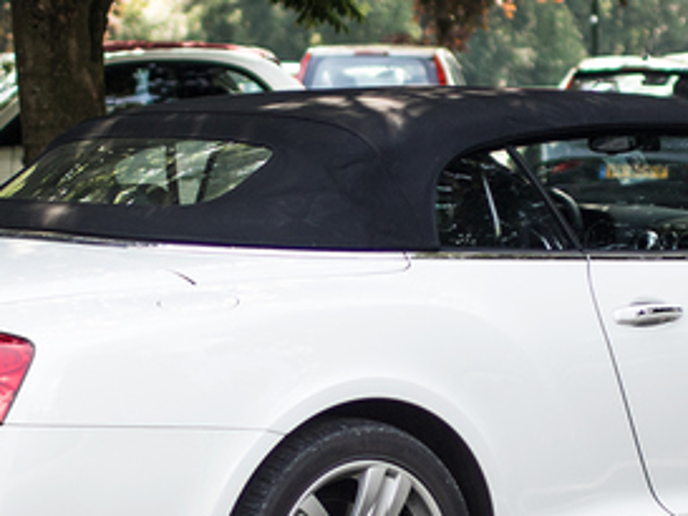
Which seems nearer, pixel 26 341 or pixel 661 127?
pixel 26 341

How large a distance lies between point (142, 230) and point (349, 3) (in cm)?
905

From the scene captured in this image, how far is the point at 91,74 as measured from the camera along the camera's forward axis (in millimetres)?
10929

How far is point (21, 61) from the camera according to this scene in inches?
425

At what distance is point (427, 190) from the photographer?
5.03 metres

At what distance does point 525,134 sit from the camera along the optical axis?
524 centimetres

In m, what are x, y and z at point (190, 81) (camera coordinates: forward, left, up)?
(12.93, 1.01, 1.16)

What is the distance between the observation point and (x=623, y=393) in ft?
16.5

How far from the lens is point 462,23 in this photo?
41.6 metres

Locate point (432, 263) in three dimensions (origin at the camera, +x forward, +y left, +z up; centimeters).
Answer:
(491, -22, -1)

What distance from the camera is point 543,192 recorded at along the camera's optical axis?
521 centimetres

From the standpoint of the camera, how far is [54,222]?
526 cm

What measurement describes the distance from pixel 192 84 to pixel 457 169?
7.95 m

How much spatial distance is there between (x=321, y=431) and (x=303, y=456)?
0.31ft

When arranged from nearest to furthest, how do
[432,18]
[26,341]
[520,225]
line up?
[26,341], [520,225], [432,18]

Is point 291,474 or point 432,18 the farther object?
point 432,18

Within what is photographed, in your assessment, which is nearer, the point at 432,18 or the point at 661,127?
the point at 661,127

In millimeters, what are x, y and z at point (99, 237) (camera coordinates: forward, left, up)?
(5108, 636, 52)

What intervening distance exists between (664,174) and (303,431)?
2079mm

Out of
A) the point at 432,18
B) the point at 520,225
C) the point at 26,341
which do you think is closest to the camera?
the point at 26,341

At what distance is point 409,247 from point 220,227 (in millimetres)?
479

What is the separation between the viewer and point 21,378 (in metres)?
4.28

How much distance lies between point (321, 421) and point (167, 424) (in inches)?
16.3
